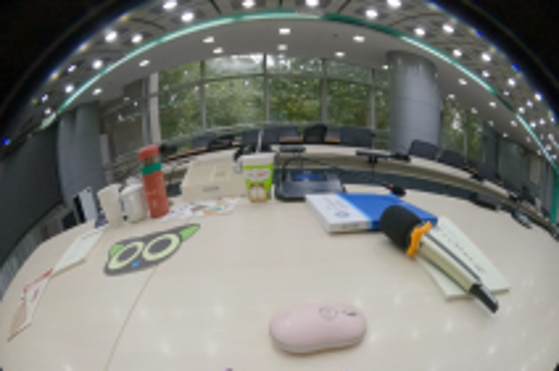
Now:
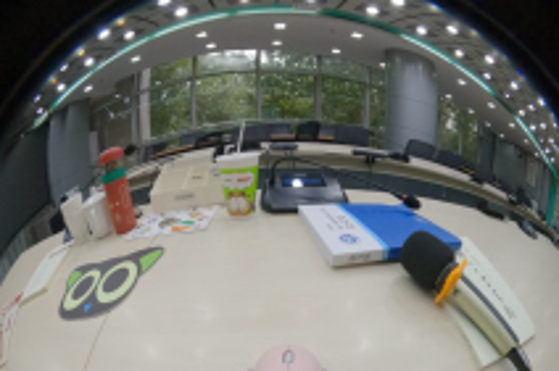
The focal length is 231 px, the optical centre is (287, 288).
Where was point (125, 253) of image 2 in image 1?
[164, 229]
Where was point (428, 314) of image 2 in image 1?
[403, 264]
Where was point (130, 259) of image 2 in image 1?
[170, 232]
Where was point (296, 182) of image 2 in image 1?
[304, 178]
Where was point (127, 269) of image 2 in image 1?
[170, 238]
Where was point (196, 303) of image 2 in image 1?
[231, 255]
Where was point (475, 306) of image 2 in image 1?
[438, 254]
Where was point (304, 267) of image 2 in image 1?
[309, 233]
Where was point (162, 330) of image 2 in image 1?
[206, 270]
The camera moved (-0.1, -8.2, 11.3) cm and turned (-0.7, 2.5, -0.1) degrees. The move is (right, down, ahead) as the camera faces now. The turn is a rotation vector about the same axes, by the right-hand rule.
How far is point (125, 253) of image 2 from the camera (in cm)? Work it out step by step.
In image 1: (164, 229)
Lens distortion: too large to triangulate
Depth ~ 37.1 cm
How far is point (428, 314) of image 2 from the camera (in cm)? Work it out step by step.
In image 1: (403, 264)
Lens distortion: too large to triangulate
Depth ~ 25.9 cm
